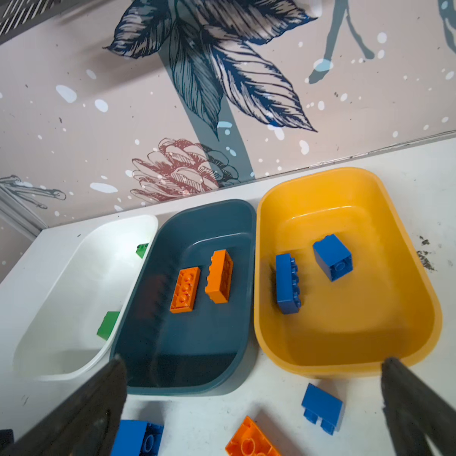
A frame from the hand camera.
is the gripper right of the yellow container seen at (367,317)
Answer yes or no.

no

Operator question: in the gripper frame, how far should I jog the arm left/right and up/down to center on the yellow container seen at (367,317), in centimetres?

12.8 centimetres to the right; 12.7 centimetres down

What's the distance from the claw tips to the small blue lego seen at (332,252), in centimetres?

around 23.9 centimetres

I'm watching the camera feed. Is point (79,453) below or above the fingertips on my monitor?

below

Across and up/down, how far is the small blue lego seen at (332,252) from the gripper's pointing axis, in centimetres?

9.9 centimetres to the right; 8.2 centimetres down

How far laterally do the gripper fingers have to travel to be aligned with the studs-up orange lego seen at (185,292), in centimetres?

9.7 centimetres to the left

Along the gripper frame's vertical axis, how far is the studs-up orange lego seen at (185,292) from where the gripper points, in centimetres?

16.3 centimetres down

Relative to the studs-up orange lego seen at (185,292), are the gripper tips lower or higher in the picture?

lower

